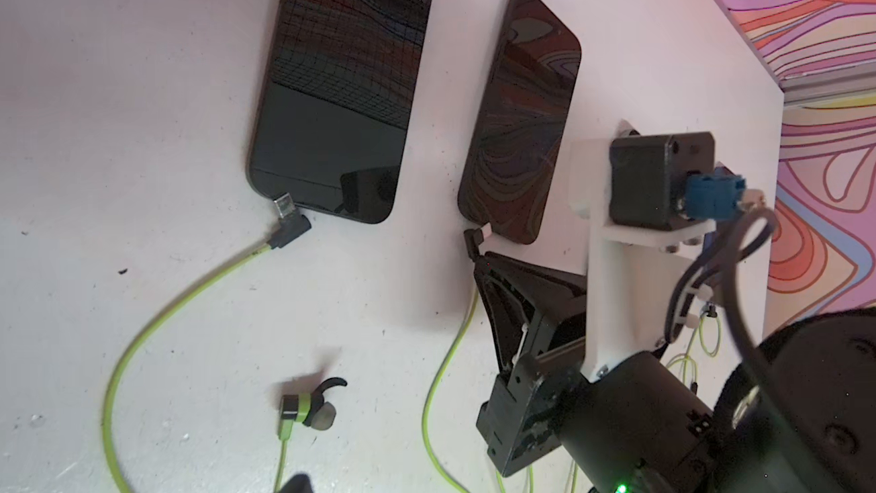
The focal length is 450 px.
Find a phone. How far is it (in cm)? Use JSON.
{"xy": [327, 150], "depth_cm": 21.1}
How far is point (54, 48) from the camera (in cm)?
15.4
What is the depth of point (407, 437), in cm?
25.5
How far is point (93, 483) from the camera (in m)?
0.17
